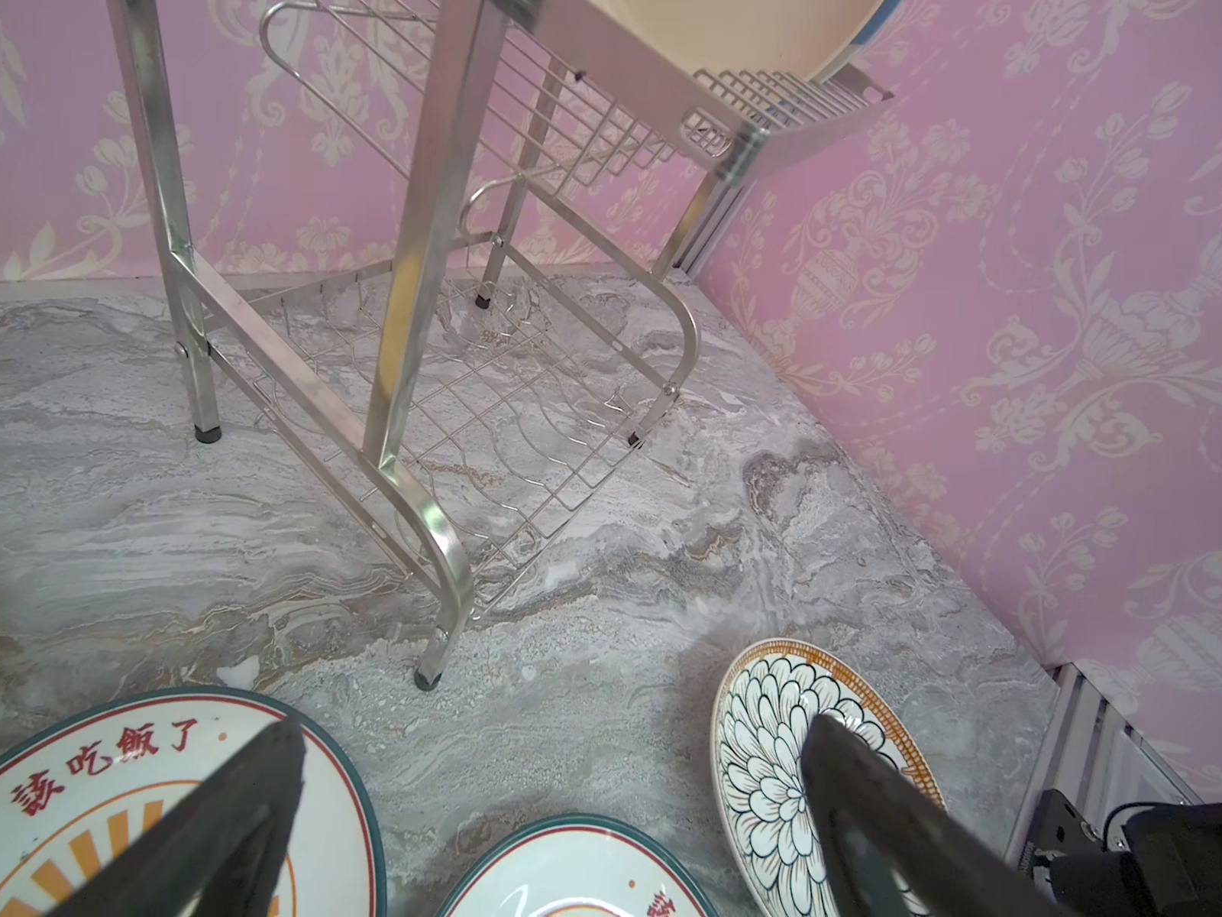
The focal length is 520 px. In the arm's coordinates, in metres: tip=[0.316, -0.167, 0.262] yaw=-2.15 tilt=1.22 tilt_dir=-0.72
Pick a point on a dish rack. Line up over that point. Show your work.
Dish rack: at (489, 434)
Spot straight below the gripper: (373, 871)
Error right in the image ≈ 0.042 m
Error up in the image ≈ 0.307 m
Image right, in the arm's axes = (cos(yaw), sin(yaw)) = (cos(-2.15), sin(-2.15)) = (-0.547, -0.837)
Image up, in the arm's axes = (-sin(yaw), cos(yaw)) = (0.837, -0.547)
Move = error right · image right + error up · image up = 0.042 · (-0.547, -0.837) + 0.307 · (0.837, -0.547) = (0.234, -0.203) m
New position = tip + move = (0.316, -0.167) + (0.234, -0.203) = (0.550, -0.370) m
Length of the move = √(0.234² + (-0.203)²) = 0.310 m
Lined up to begin with (within 0.02 m)? 0.310 ≥ 0.02, so no
